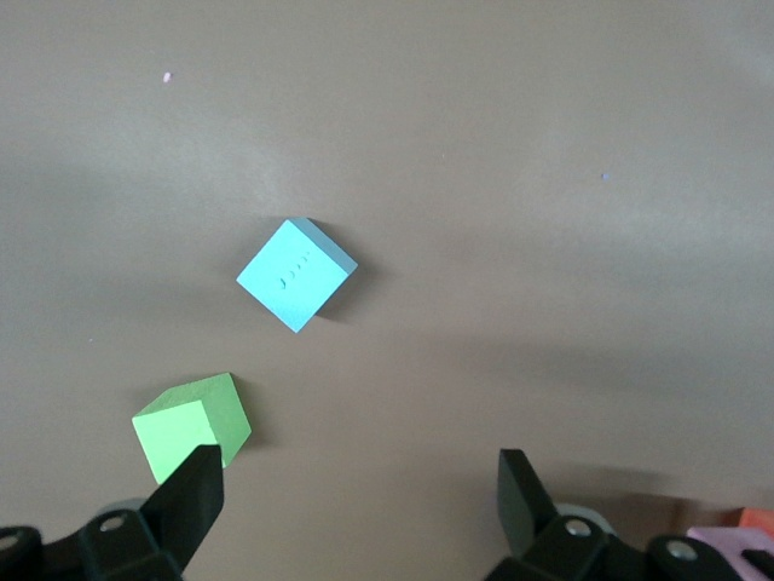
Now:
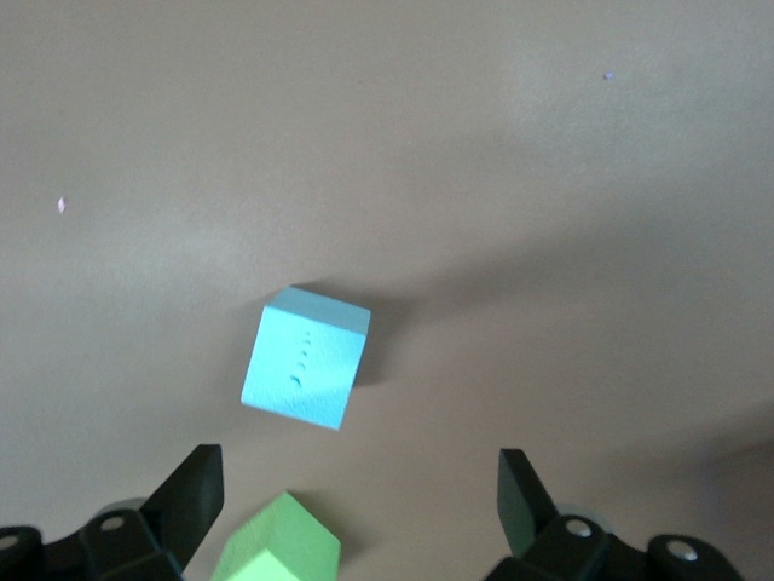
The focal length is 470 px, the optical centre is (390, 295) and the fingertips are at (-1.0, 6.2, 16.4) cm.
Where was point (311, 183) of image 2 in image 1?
[358, 150]
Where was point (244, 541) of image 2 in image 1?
[182, 392]
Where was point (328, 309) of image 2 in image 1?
[329, 245]
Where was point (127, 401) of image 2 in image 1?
[142, 246]
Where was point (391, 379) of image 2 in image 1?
[348, 322]
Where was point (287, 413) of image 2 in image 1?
[265, 303]
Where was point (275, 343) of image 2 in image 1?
[281, 248]
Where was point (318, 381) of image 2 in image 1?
[298, 291]
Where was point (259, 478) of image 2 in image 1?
[213, 354]
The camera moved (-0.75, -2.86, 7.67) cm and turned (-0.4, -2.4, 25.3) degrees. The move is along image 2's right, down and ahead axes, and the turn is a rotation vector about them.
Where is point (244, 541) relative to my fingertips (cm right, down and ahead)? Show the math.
Match in image 1: (182, 392)
Lens distortion: small
With the camera's turn undone = (182, 392) rotated by (0.4, 2.4, -25.3) degrees = (264, 461)
Shift in y = 461 - 541 = -80 px
Pixels from centre = 461 - 295 = 166 px
Depth = (focal length * move down - pixels from centre * move ahead) / shift = (470 * (-2.86) - 166 * 7.67) / (-80) = (-1344.2 - 1273.22) / (-80) = -2617.42 / (-80) = 32.7 cm
Right of the camera ≈ -10.2 cm
Down from the camera ≈ 17.3 cm
Offset = (right, down, depth) - fingertips = (-10.2, 17.3, 32.7) - (-1.0, 6.2, 16.4) = (-9.2, 11.1, 16.3) cm
Between the fingers? no
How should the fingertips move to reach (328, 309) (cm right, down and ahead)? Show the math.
Match in image 1: (329, 245)
Lens distortion: small
With the camera's turn undone = (329, 245) rotated by (0.4, 2.4, -25.3) degrees = (332, 269)
Shift in y = 269 - 309 = -40 px
Pixels from centre = 269 - 295 = -26 px
Depth = (focal length * move down - pixels from centre * move ahead) / shift = (470 * (-2.86) - (-26) * 7.67) / (-40) = (-1344.2 - (-199.42)) / (-40) = -1144.78 / (-40) = 28.6 cm
Right of the camera = (x - centre x) * depth / focal length = (328 - 390) * 28.6 / 470 = -3.8 cm
Down from the camera = (y - centre y) * depth / focal length = (309 - 295) * 28.6 / 470 = 0.9 cm
Offset = (right, down, depth) - fingertips = (-3.8, 0.9, 28.6) - (-1.0, 6.2, 16.4) = (-2.8, -5.3, 12.2) cm
Between the fingers? no
